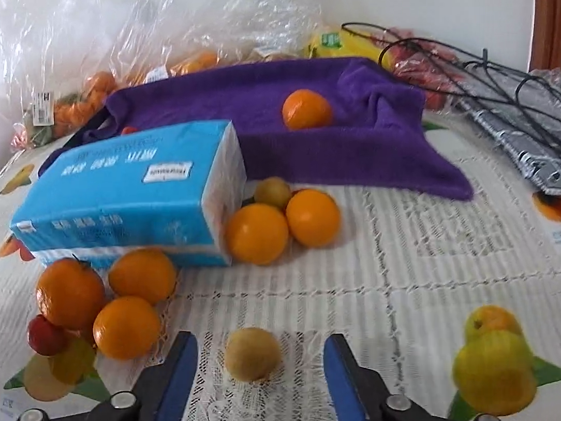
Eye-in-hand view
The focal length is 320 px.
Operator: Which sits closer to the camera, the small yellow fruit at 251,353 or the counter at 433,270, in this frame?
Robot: the small yellow fruit
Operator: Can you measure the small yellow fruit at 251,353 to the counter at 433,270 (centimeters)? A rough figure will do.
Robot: 11 cm
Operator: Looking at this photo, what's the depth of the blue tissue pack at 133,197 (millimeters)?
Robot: 158 mm
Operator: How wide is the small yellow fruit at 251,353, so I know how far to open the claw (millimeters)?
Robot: 26 mm
